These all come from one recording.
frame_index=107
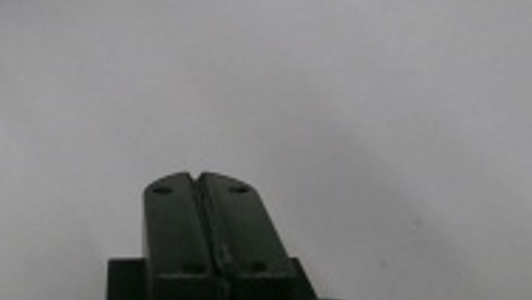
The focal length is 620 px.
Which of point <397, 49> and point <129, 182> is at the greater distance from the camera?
point <397, 49>
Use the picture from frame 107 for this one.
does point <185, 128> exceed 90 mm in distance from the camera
yep
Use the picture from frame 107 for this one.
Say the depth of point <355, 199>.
152 mm
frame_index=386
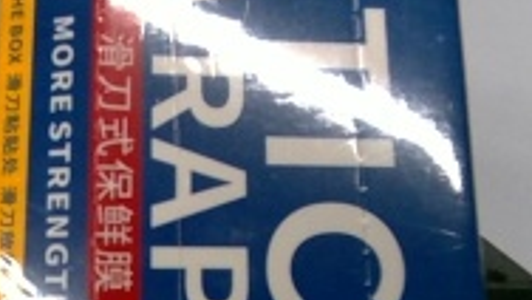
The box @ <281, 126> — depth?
73 mm
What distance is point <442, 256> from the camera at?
71 mm
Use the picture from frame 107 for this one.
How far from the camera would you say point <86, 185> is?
146 mm
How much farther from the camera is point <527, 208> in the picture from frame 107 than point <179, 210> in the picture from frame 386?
88 mm
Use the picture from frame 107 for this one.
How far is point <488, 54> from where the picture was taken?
173 mm
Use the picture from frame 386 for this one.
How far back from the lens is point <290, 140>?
73 mm
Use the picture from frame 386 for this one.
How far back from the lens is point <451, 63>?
76 mm
